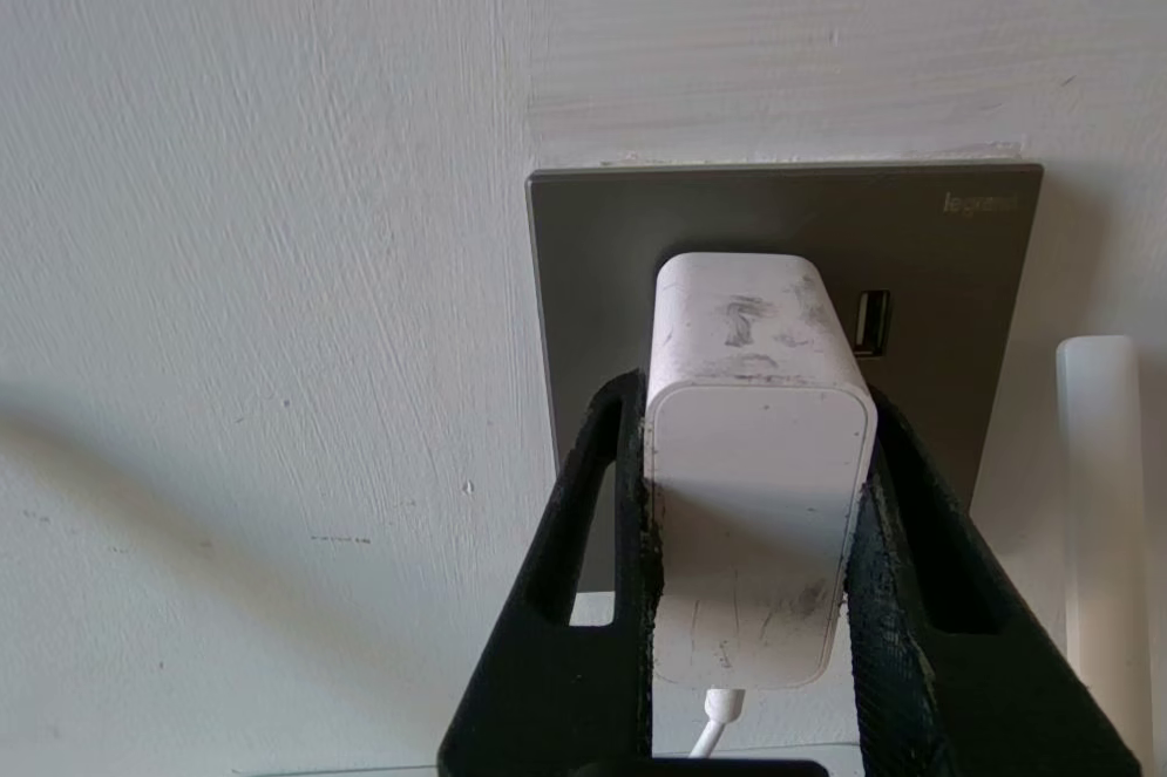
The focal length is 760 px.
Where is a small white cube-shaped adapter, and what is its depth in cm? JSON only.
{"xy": [759, 470], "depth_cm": 10.1}
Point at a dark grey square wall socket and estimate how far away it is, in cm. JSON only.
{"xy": [785, 223], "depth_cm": 12.9}
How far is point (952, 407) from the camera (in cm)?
14.8
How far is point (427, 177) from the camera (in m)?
0.132
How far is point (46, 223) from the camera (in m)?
0.135
